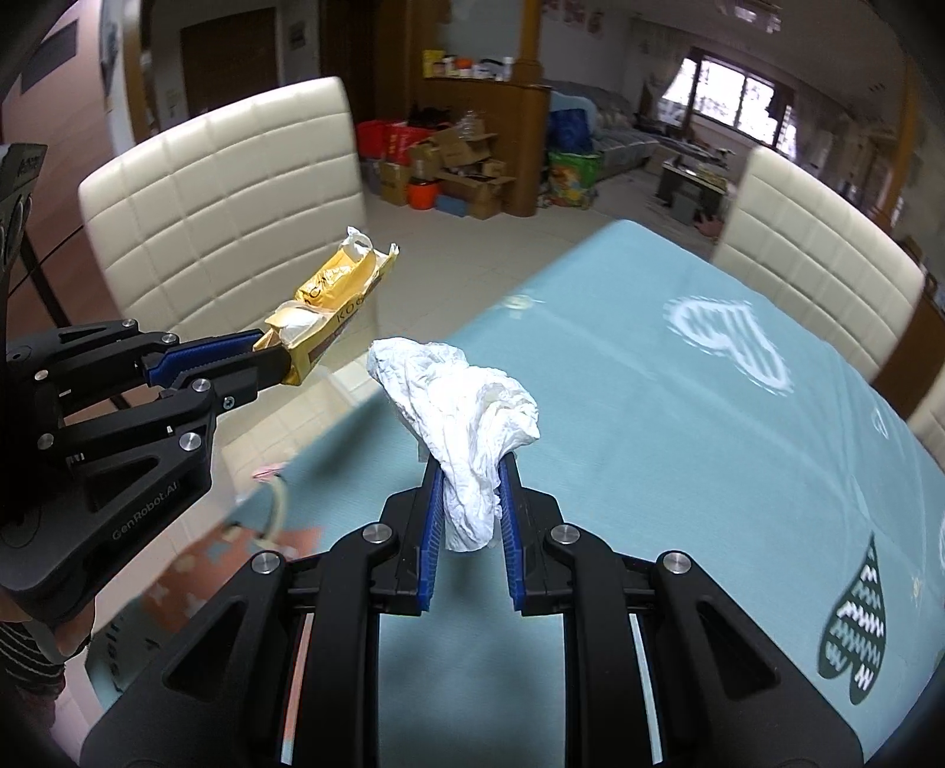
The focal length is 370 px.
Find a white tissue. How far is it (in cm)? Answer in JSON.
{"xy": [471, 414], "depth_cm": 10.9}
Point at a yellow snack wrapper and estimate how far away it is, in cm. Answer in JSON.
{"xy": [306, 324], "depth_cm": 13.1}
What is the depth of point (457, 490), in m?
0.104
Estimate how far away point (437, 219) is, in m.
2.028
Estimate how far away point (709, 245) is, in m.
2.175
